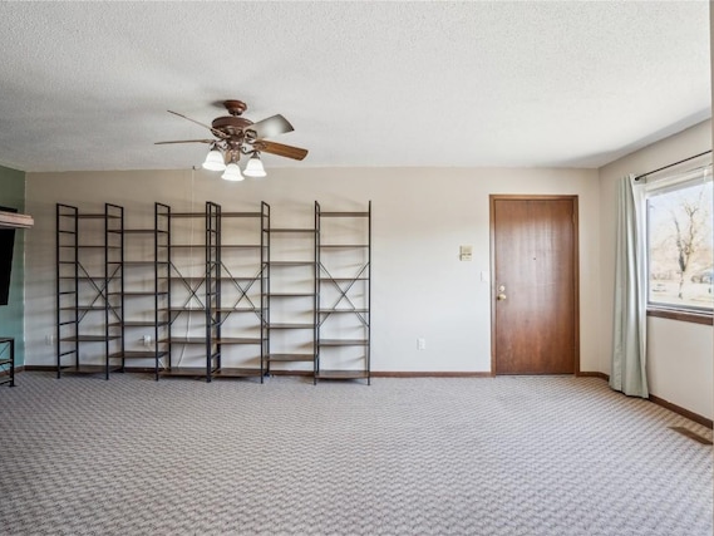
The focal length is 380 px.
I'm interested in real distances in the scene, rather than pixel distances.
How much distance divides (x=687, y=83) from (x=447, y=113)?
4.92 feet

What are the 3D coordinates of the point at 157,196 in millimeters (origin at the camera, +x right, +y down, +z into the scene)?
(-2417, -867, 4530)

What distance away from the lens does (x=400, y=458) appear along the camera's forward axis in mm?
2486

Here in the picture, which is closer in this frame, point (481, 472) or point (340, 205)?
point (481, 472)

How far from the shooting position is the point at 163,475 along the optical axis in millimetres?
2303

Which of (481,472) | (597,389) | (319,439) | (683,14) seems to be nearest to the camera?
(683,14)

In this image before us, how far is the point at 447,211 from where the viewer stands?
4.42 metres

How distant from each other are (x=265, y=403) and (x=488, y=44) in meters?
3.27

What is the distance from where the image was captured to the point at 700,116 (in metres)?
2.93

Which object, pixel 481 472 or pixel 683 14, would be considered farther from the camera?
pixel 481 472

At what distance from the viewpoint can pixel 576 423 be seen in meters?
3.08

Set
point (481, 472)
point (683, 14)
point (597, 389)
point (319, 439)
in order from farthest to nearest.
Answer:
1. point (597, 389)
2. point (319, 439)
3. point (481, 472)
4. point (683, 14)

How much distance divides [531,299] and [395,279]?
1.61m

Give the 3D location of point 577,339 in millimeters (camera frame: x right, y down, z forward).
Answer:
(2572, 832, 4385)

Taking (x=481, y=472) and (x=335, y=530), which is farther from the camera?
(x=481, y=472)

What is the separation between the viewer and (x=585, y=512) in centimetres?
197

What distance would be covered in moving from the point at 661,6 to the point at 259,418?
362 cm

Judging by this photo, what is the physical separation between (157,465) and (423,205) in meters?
3.52

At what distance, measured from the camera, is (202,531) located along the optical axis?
1.83 meters

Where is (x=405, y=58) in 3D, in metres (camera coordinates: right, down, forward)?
(0.28, -1.19, 2.13)

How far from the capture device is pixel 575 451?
8.56ft

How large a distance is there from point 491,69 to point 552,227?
273 cm

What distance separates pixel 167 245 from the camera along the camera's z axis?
4.39m
